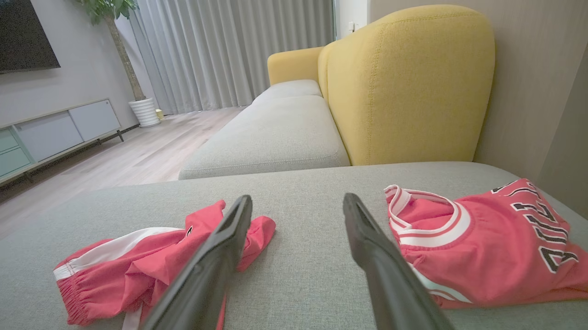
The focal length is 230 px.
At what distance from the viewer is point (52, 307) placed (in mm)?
269

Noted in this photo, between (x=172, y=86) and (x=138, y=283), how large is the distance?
14.092 ft

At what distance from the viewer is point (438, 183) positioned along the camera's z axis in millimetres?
406

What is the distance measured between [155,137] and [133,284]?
2.842 metres

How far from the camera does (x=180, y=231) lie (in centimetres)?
25.9

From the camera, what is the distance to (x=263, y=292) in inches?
9.95

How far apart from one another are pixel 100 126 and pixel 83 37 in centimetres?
120.2

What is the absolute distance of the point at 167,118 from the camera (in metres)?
3.680

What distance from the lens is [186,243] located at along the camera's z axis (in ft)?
0.740

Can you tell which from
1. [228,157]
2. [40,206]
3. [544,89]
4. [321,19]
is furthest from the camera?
[321,19]

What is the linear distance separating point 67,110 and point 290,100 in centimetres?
219.7

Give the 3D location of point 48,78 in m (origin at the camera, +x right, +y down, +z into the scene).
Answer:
(-2.483, -1.064, 2.147)

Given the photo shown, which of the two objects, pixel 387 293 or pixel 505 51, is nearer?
pixel 387 293

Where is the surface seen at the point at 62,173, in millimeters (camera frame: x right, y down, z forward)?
(-2090, -94, 1960)

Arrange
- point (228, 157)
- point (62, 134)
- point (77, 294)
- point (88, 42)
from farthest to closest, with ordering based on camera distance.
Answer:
point (88, 42) → point (62, 134) → point (228, 157) → point (77, 294)

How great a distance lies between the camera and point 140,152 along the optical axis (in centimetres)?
215.8

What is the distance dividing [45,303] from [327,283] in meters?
0.366

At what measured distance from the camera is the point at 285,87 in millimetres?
2169

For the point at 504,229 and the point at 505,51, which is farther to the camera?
the point at 505,51

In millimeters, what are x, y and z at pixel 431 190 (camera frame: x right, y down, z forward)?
(234, 13, 385)

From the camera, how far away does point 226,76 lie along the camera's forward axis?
360.5 cm

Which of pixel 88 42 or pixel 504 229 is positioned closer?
pixel 504 229

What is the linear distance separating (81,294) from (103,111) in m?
2.988
